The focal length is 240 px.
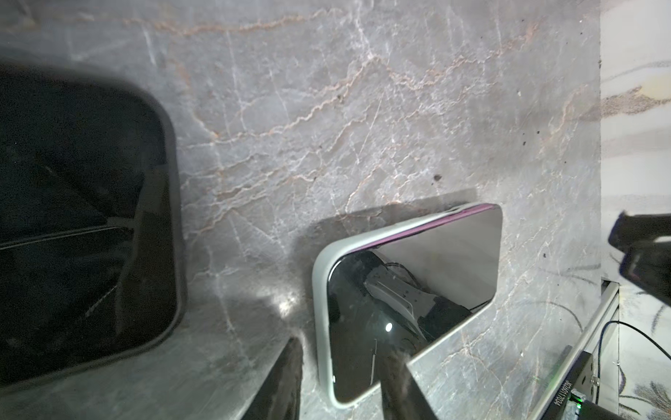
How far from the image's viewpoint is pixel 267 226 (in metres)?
0.100

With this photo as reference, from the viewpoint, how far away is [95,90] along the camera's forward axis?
0.065 meters

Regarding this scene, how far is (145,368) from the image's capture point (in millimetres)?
81

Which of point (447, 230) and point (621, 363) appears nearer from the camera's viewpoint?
point (447, 230)

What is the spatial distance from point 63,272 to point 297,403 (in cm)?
8.1

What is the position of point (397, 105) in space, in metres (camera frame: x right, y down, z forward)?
(0.035, -0.055, 0.137)

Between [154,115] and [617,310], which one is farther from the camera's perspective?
[617,310]

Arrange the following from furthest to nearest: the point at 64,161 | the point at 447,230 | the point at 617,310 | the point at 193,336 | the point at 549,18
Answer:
the point at 617,310, the point at 549,18, the point at 447,230, the point at 193,336, the point at 64,161

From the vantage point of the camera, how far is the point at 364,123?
0.409 feet

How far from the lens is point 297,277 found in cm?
10.8

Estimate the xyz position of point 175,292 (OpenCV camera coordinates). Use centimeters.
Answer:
(-5.0, 2.4, 7.6)

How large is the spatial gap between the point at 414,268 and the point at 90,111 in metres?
0.136

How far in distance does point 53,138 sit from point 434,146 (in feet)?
0.540

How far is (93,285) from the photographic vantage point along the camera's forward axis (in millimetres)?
66

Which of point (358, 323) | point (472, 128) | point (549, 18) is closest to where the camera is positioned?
point (358, 323)

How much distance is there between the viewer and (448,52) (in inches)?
6.27

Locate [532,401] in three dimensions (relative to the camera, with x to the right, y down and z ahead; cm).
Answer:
(21.0, 19.1, 25.4)

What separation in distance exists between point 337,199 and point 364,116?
0.142 feet

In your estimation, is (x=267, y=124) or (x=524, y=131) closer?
(x=267, y=124)

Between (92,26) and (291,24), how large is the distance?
6.5 centimetres

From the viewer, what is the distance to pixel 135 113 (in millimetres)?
70

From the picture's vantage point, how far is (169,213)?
0.245 ft

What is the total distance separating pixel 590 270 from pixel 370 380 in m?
0.435
